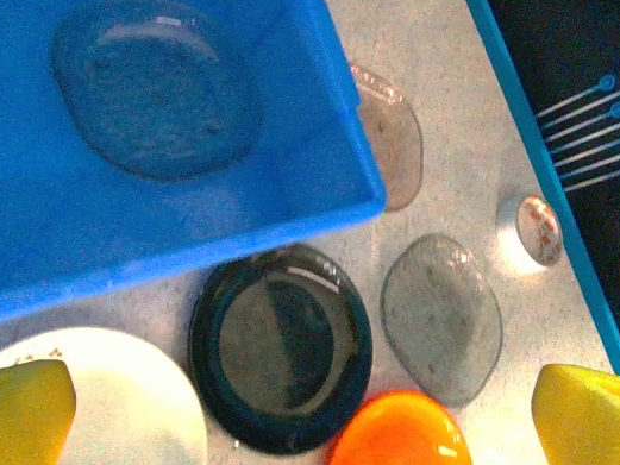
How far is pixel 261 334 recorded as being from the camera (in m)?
0.340

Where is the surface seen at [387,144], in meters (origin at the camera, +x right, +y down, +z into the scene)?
(0.078, -0.089, 0.468)

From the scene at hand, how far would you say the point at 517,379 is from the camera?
0.485 m

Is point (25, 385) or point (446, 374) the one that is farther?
point (446, 374)

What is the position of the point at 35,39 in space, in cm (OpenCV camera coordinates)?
(-18.7, -13.1, 30.2)

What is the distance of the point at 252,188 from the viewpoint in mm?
366

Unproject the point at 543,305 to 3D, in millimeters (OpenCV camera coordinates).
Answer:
(268, 83, 542)

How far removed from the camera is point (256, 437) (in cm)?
30.9

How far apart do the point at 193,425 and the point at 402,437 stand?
0.593 ft

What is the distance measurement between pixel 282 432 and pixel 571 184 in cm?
52.7

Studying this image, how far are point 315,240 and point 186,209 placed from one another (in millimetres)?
115

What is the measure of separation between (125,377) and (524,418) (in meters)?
0.394

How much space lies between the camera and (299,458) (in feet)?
1.111

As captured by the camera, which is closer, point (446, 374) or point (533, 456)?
point (446, 374)

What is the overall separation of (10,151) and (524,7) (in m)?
0.651

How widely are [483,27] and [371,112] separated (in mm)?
311

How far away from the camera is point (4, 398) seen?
7.3 cm

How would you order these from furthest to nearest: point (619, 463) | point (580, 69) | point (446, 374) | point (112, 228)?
point (580, 69), point (446, 374), point (112, 228), point (619, 463)

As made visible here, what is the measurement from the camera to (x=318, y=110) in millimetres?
327

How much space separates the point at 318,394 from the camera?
0.349 metres

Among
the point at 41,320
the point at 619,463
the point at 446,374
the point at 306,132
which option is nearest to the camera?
the point at 619,463

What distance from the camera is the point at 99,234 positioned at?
0.974 feet

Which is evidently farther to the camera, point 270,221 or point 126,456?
point 270,221
